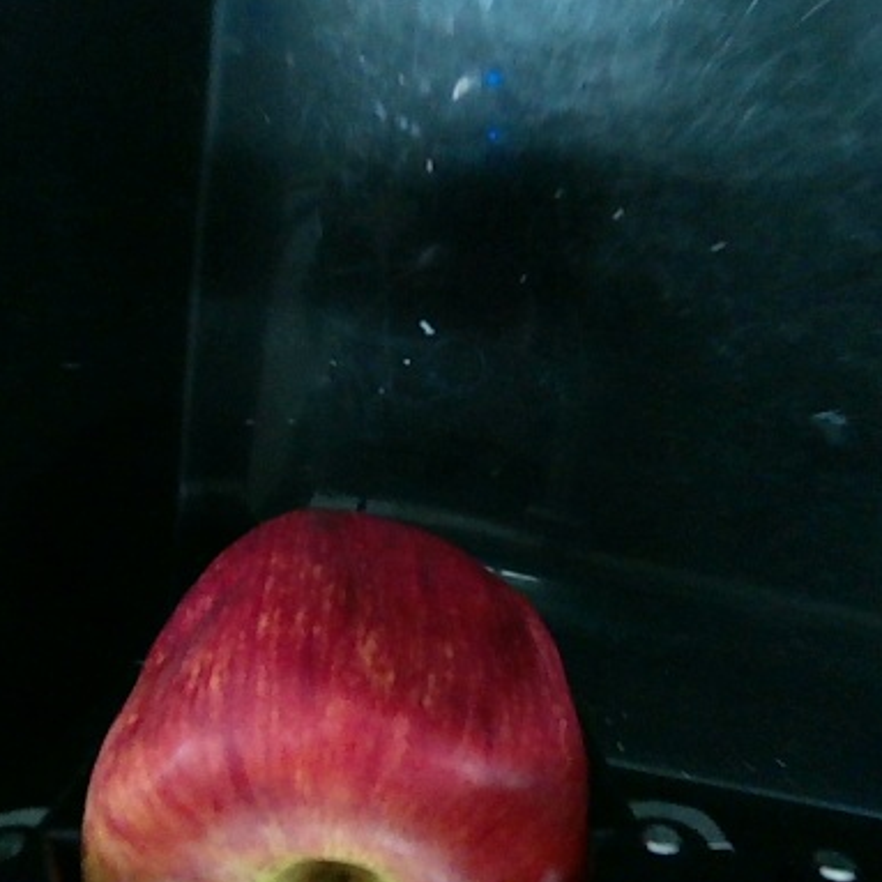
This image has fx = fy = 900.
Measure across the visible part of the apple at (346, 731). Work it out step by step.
Real size ≈ 6.5 cm
Endpoints: (109, 731), (581, 731)
Size in the image = 581 - 109 = 472 px
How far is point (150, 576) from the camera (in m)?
0.216
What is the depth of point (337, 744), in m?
0.108
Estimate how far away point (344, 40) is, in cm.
18.0
